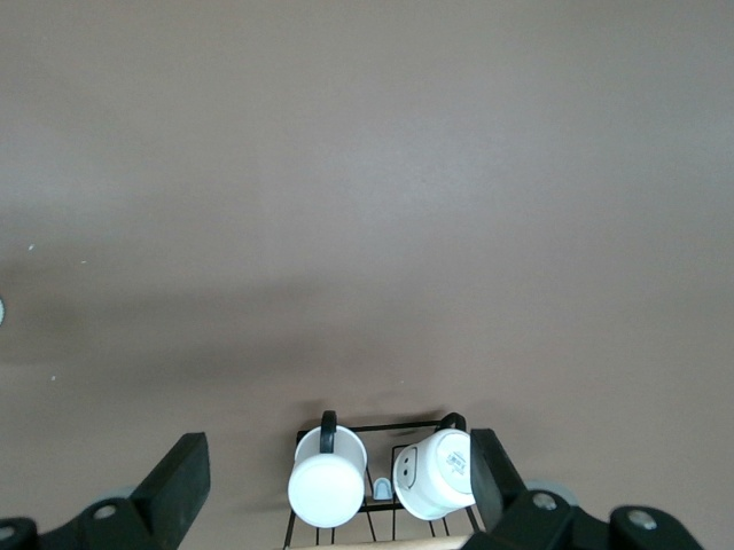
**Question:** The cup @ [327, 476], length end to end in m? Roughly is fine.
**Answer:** That's around 0.12 metres.

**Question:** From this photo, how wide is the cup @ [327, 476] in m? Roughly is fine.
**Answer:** Roughly 0.08 metres.

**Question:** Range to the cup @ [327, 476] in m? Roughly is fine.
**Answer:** I'd say 0.51 metres.

